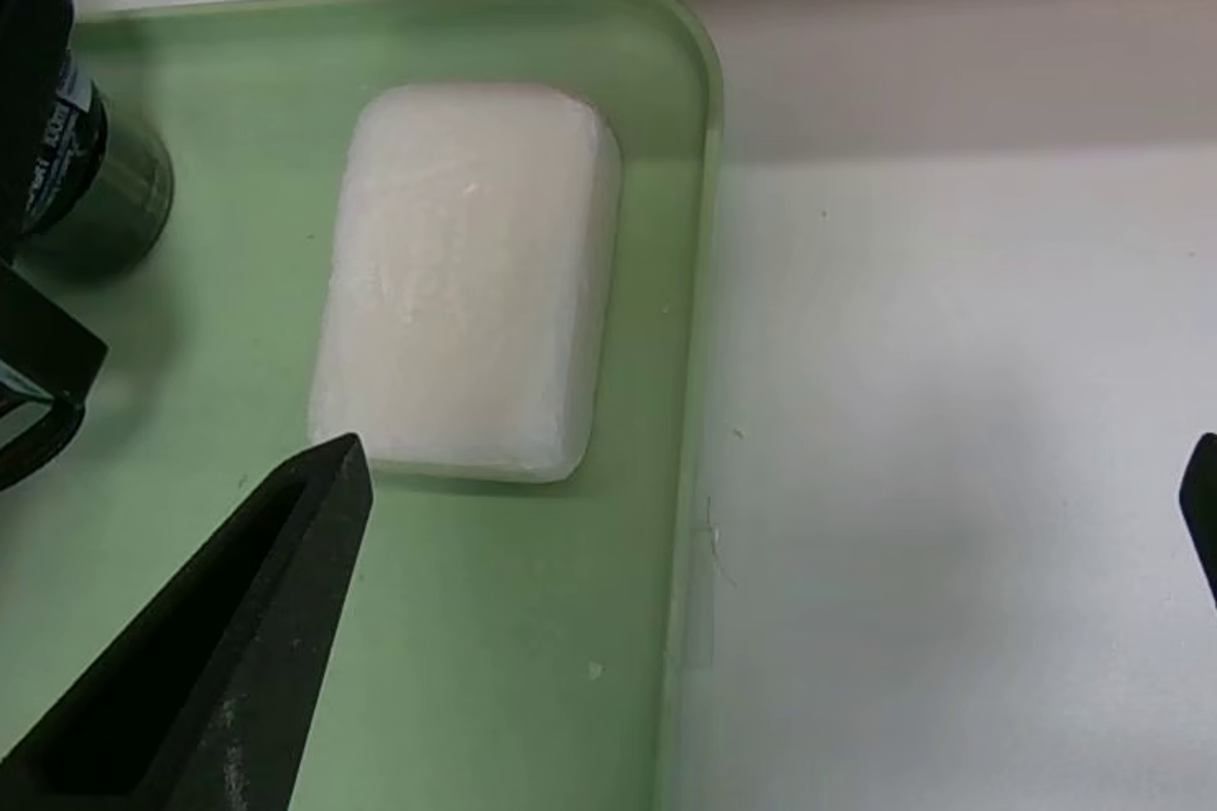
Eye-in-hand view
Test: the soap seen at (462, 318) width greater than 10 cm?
no

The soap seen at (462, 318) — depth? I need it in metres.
0.224 m

